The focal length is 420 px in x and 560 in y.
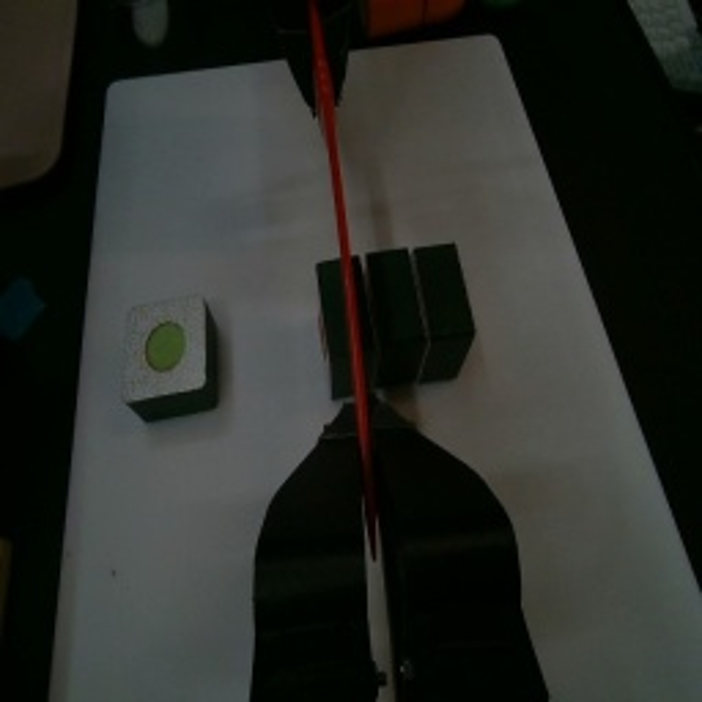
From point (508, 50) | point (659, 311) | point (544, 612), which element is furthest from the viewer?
point (508, 50)

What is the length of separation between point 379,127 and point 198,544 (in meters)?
0.212

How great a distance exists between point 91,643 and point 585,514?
217mm

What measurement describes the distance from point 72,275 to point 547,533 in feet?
0.871

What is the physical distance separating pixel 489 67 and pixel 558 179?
83mm

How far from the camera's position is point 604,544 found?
0.607 ft

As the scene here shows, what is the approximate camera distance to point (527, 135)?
27.1 centimetres

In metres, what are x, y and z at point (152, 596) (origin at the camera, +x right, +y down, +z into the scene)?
(-0.085, 0.076, 0.179)

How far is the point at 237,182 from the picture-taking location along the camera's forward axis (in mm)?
256

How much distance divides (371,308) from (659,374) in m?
0.154

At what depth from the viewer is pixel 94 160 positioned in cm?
26.5

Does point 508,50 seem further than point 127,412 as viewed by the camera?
Yes

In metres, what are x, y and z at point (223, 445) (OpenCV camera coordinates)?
(-0.061, 0.031, 0.200)

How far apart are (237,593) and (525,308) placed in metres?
0.177

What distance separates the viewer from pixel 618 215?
25.0 cm

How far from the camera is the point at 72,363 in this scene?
21.7 cm

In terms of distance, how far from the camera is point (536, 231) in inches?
9.62

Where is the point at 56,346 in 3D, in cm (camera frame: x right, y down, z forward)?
(-15.5, -0.5, 22.0)

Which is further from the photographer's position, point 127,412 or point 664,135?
point 664,135

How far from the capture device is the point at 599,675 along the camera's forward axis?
167mm

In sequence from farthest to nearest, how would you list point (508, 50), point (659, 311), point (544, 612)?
point (508, 50)
point (659, 311)
point (544, 612)

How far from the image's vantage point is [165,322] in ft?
0.651

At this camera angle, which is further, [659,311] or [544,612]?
[659,311]
